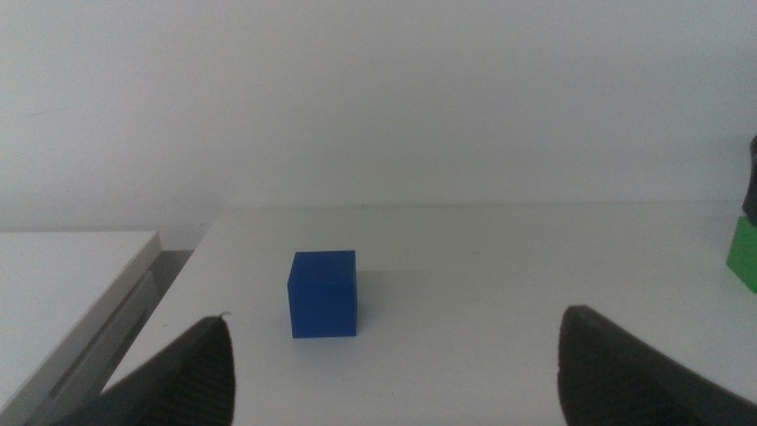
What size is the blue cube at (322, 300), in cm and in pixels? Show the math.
Real size ≈ 6.8 cm
Opposite edges: (321, 252), (323, 336)
Size in pixels = √((323 - 321)² + (336 - 252)²) = 84 px
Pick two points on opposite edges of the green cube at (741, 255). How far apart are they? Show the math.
Real size ≈ 5.7 cm
Opposite edges: (741, 217), (741, 279)
Size in pixels = 279 - 217 = 62 px
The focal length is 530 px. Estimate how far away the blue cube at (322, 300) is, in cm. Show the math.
Depth = focal length × real size / size in pixels = 530 × 6.8 / 84 = 42.9 cm
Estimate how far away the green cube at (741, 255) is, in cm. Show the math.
Depth = focal length × real size / size in pixels = 530 × 5.7 / 62 = 48.7 cm
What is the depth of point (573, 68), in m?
0.575
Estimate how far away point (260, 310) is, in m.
0.462
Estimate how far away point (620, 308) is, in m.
0.453
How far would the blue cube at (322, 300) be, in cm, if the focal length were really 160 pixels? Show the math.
Depth = focal length × real size / size in pixels = 160 × 6.8 / 84 = 13.0 cm
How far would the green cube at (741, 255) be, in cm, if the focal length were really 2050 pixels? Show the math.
Depth = focal length × real size / size in pixels = 2050 × 5.7 / 62 = 188.5 cm
